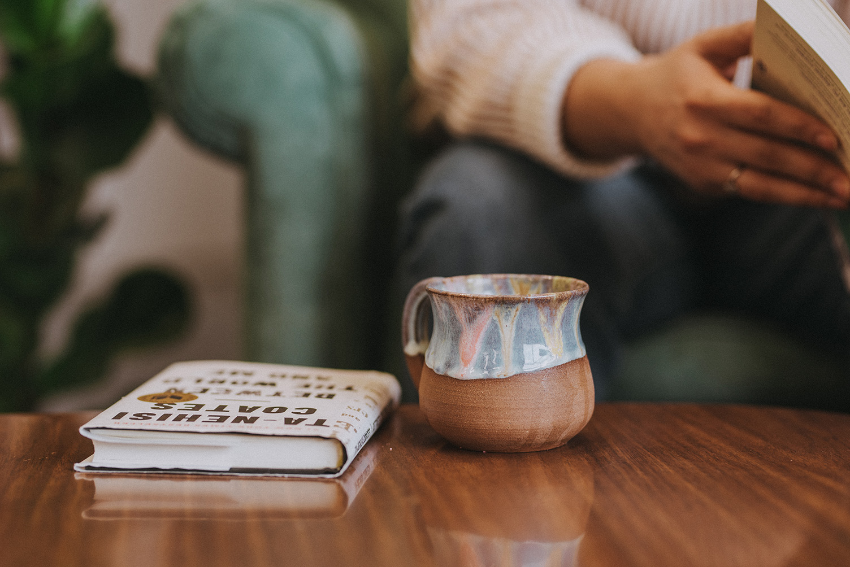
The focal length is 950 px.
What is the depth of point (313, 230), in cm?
85.8
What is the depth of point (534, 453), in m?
0.476
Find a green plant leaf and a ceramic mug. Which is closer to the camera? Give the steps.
Green plant leaf: at (121, 327), depth: about 123.5 cm
Ceramic mug: at (499, 359), depth: about 46.3 cm
Compare the depths: 46.3 < 123.5
Answer: ceramic mug
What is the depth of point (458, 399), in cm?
46.6
